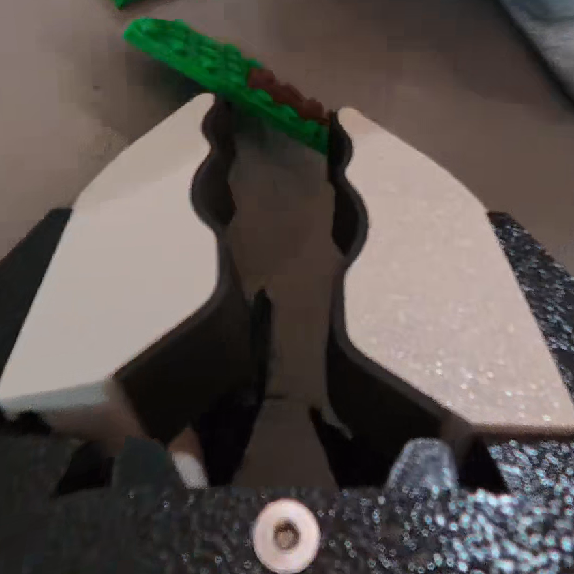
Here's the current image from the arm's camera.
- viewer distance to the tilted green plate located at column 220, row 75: 13 centimetres
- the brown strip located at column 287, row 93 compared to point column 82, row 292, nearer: point column 82, row 292
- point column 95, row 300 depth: 8 centimetres
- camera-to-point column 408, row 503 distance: 6 centimetres
